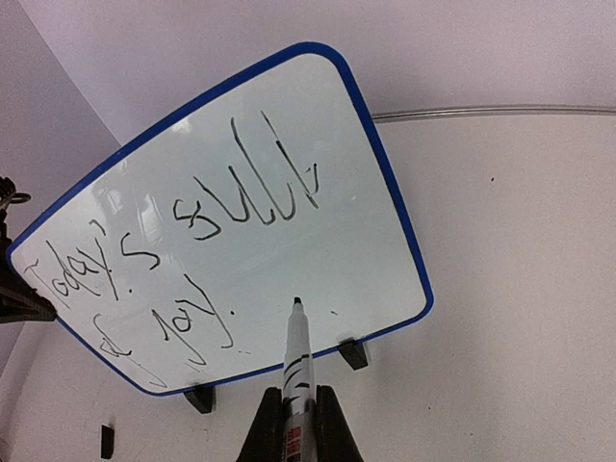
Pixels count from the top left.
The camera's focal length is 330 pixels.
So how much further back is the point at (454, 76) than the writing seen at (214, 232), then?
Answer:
23.6 centimeters
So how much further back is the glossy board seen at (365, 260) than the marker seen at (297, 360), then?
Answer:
10.4 centimeters
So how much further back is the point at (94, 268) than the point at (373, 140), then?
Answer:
3.5 centimeters
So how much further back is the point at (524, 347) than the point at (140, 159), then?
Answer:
6.0 centimeters
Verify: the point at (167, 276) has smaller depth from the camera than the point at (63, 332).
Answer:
yes
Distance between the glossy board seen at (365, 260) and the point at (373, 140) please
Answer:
8.0 centimeters
